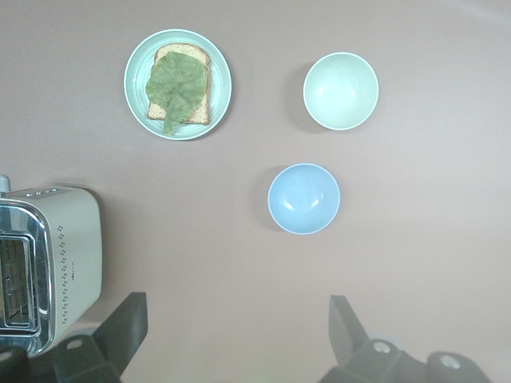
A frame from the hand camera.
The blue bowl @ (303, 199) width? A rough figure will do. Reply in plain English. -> Width-wise, the blue bowl @ (303, 199) comes in at 14 cm.
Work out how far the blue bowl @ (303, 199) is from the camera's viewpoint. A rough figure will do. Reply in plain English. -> In camera coordinates, the blue bowl @ (303, 199) has a depth of 62 cm.
